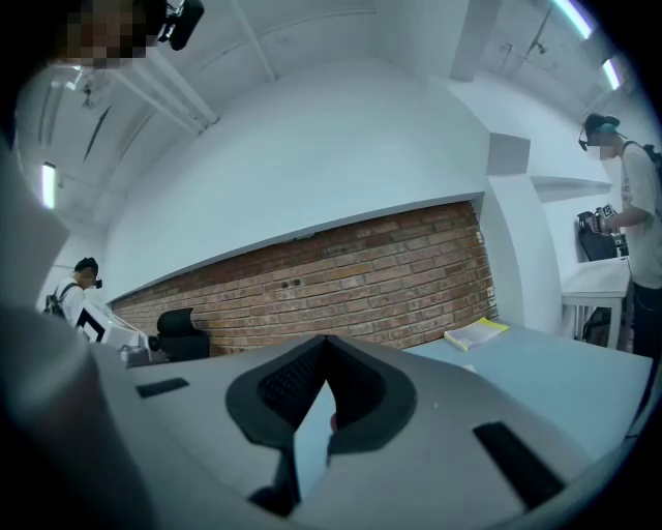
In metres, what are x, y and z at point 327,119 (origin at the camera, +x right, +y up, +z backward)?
(-0.004, 0.861, -0.768)

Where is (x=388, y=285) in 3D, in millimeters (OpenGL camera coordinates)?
(298, -125, -737)

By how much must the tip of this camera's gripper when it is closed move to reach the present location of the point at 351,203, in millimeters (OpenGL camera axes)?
(111, 307, -570)

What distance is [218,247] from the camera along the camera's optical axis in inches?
30.49

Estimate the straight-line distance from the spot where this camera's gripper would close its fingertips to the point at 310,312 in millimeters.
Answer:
721

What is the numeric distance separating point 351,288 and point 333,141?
0.798 meters

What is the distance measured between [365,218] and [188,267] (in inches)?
44.65

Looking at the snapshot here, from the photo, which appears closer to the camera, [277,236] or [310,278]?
[277,236]

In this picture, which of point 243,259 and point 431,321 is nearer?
point 431,321

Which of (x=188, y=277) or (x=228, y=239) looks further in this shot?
(x=188, y=277)

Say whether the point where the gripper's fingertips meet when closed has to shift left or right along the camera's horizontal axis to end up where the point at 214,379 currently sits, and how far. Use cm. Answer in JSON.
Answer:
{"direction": "left", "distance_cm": 3.5}

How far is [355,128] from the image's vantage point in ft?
2.382

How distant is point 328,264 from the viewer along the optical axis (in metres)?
0.804

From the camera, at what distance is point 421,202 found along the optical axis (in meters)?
0.635

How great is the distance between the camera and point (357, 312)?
747mm

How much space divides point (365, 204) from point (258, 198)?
55.9 centimetres

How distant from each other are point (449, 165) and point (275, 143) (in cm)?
99.5

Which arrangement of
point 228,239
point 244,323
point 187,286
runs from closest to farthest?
1. point 228,239
2. point 244,323
3. point 187,286

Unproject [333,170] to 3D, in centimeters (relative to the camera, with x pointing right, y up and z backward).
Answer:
(2.8, 44.4, -71.2)

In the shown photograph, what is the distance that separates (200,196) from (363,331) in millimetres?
1348

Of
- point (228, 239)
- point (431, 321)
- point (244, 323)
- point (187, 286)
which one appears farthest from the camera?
point (187, 286)

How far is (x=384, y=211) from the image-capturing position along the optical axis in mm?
680

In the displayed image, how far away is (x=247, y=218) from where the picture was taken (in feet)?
2.496

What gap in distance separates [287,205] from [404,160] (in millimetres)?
630

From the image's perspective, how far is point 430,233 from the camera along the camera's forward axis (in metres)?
0.726

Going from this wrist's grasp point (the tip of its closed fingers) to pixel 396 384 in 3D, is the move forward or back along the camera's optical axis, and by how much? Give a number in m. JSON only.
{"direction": "back", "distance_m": 0.059}

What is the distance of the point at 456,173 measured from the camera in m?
0.601
